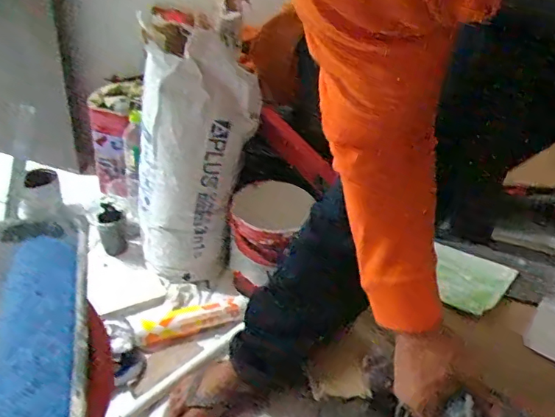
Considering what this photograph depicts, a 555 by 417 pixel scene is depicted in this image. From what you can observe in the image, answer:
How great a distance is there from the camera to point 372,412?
836mm

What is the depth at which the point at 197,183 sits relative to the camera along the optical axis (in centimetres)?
91.2

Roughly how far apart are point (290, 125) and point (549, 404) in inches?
24.76

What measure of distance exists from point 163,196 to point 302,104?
318mm

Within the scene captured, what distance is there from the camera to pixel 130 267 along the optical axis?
109.8cm

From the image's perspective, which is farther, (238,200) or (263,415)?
(238,200)

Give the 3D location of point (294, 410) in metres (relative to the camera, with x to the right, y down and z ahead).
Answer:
(0.028, 0.326, 0.836)

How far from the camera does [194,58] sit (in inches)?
31.86

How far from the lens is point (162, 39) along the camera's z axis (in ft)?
2.854

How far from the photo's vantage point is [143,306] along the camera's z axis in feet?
3.183

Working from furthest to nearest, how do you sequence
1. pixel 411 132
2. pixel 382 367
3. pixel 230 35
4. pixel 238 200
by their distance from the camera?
pixel 238 200, pixel 230 35, pixel 382 367, pixel 411 132

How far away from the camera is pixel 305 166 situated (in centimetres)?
102.0

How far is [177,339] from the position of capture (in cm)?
92.1

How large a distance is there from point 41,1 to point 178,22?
0.361 meters

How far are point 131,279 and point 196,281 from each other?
6.40 inches

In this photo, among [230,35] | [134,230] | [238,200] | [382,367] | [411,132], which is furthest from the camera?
[134,230]

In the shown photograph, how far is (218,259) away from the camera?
1051 millimetres

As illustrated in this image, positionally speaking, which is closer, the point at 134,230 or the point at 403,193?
the point at 403,193

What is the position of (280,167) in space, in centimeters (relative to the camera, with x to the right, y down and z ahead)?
(0.5, -7.8, 98.9)

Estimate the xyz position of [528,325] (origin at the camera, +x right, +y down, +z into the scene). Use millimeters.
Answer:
(400, 186, 822)

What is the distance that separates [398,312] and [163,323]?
20.68 inches

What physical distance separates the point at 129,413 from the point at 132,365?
8.8 centimetres

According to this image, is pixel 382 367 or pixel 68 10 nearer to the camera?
pixel 382 367
